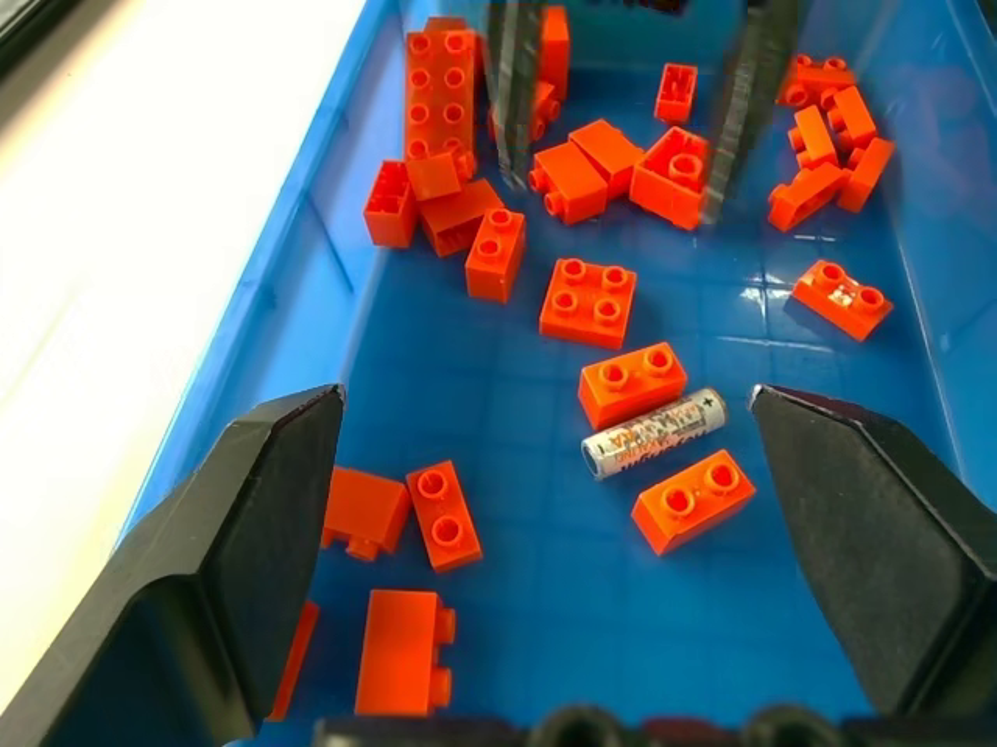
Q1. Any idea how wide the labelled battery is in millimeters? No need to be exact. Format: JSON
A1. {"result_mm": 12}

Q2. longest dimension the labelled battery
Report lengths in millimeters. No need to be exact. Format: JSON
A2. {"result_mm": 48}

Q3. Checking: how far is the labelled battery from my camera right now in millimeters? No need to be exact. Format: JSON
A3. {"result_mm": 189}

